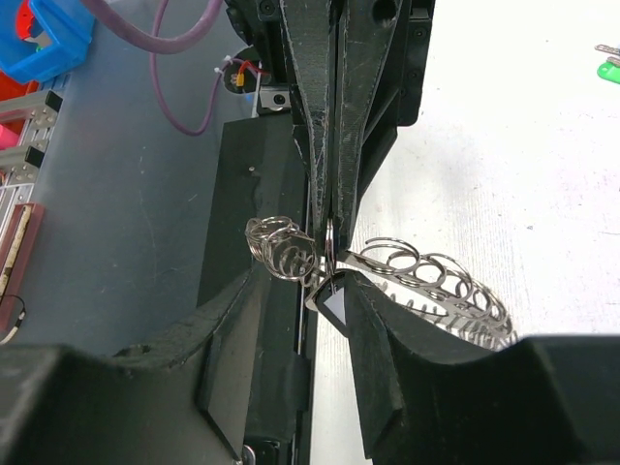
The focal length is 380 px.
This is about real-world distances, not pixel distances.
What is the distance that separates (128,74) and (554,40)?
668mm

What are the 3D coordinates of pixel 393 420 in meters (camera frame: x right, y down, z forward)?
(0.016, 0.035, 0.070)

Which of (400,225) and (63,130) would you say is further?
(63,130)

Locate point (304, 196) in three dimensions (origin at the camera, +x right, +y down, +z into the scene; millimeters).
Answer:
(-4, -44, 486)

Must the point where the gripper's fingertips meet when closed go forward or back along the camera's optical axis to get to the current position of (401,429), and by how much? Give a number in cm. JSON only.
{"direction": "back", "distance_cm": 8.2}

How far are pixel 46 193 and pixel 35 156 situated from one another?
8.6 centimetres

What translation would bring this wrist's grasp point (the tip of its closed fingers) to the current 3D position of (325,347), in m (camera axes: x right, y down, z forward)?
(0.021, 0.106, 0.261)

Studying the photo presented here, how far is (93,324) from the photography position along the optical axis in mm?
519

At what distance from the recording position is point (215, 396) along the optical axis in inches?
3.07

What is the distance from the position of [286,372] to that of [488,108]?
0.382 m

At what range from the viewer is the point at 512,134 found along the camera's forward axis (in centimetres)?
42.6

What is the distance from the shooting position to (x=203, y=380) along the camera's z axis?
0.070 metres

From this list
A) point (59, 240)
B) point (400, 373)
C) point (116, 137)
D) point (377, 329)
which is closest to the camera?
point (400, 373)

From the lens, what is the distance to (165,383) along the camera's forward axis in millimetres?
51

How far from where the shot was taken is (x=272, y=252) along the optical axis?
0.149 metres

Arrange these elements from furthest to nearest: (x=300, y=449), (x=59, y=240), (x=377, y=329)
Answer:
1. (x=59, y=240)
2. (x=300, y=449)
3. (x=377, y=329)

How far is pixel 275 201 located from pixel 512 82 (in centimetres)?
31.9

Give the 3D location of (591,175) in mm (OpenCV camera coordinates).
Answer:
(290, -56, 385)

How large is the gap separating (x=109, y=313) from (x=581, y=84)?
0.645 m

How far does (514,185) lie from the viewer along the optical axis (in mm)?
406

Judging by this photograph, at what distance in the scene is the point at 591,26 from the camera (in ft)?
1.446

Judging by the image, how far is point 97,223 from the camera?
1.911ft

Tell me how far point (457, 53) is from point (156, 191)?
1.501 feet

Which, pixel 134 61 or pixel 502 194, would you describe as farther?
pixel 134 61

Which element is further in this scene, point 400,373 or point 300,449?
point 300,449

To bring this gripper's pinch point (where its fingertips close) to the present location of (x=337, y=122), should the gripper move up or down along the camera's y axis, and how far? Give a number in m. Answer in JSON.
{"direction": "up", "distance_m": 0.057}

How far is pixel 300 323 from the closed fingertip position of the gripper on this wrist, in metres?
0.292
